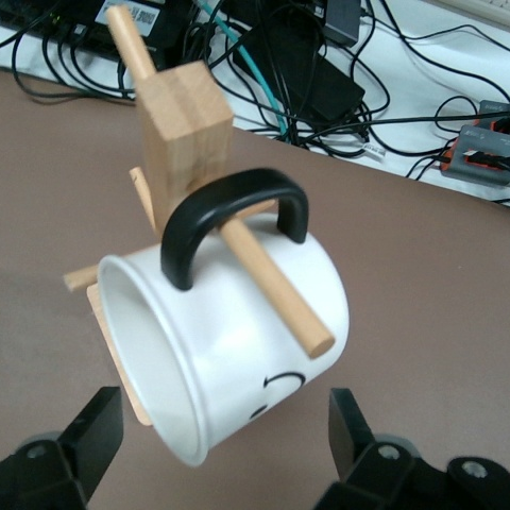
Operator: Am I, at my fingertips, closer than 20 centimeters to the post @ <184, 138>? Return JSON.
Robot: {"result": true}
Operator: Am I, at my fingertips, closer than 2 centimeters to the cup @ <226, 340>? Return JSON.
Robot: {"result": false}
